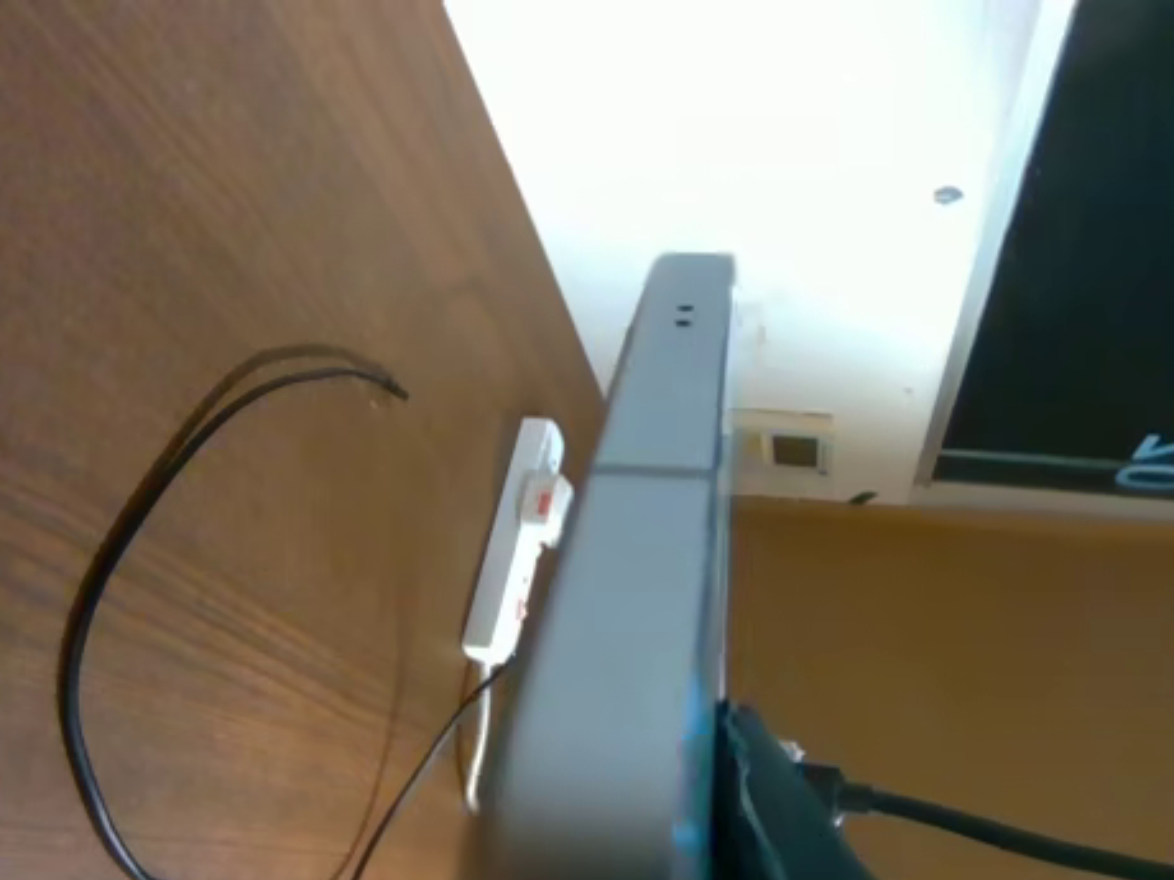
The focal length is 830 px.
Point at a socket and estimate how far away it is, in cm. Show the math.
Position in the image: (514, 542)
Edge pixels: (488, 672), (556, 423)
Size in the image = √((556 - 488)² + (672 - 423)²) = 258 px
Real size ≈ 21.3 cm
Depth = focal length · real size / size in the image = 830 · 21.3 / 258 = 68.5 cm
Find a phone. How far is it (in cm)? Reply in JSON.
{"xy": [624, 562], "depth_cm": 8.5}
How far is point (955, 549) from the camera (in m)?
1.026
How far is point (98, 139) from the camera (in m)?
0.292
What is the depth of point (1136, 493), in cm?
102.6
